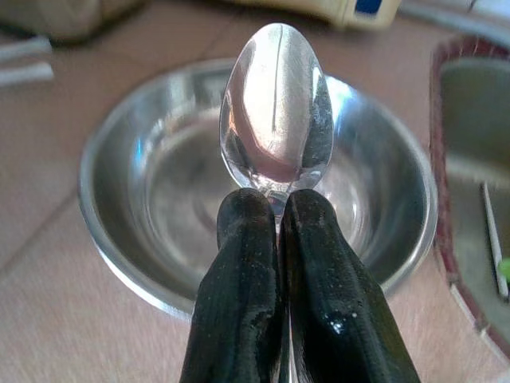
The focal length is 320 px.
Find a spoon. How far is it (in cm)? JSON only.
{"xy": [275, 116], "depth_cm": 12.1}
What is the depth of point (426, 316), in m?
0.147
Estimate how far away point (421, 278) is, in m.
0.158
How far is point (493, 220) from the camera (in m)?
0.384
